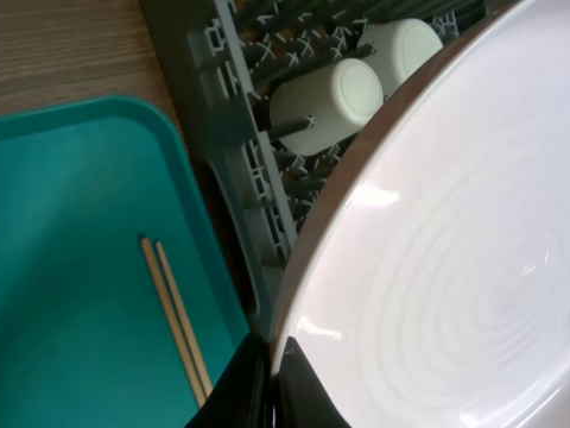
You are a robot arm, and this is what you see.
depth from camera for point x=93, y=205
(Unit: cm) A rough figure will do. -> 30
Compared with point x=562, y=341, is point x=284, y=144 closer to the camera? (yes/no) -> no
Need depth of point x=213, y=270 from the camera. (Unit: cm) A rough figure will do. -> 35
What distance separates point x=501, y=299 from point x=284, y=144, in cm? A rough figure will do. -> 27
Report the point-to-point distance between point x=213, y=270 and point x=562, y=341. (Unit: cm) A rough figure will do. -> 26
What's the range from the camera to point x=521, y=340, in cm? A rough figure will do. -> 15
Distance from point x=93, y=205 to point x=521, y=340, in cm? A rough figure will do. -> 29
